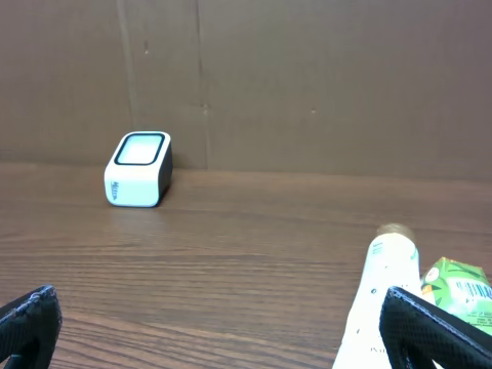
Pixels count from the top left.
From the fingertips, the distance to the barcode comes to 28 cm.
